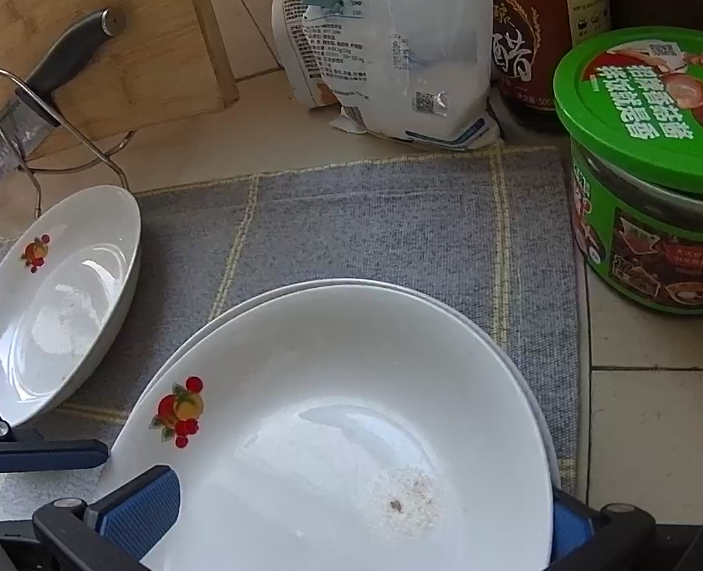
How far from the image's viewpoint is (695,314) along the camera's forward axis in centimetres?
17.2

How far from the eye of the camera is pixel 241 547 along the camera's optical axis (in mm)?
162

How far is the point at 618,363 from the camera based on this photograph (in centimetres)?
18.0

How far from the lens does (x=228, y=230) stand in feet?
0.968

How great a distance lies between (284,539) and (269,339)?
71 mm

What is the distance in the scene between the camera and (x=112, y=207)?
31.7 cm

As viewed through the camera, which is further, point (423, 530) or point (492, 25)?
point (492, 25)

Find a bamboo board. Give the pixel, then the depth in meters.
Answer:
(53, 1), 0.262 meters

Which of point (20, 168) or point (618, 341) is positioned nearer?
point (618, 341)

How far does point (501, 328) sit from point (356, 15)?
167mm

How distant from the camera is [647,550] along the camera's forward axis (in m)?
0.072

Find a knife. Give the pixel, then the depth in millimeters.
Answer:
(40, 90), 290 millimeters

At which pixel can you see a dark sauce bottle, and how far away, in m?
(534, 1), 0.188 m

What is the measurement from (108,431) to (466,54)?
262 millimetres

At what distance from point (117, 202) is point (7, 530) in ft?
0.895

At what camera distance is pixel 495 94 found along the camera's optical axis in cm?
27.5

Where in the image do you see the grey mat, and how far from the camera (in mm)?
(376,222), 258 mm

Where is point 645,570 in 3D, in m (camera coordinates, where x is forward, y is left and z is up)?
(0.072, -0.055, -0.050)

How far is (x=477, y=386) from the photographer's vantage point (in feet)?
0.466

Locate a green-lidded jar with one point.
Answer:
[686, 165]

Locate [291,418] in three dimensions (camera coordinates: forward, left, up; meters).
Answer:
(0.180, 0.022, -0.048)

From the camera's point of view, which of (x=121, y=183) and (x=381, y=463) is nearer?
(x=381, y=463)
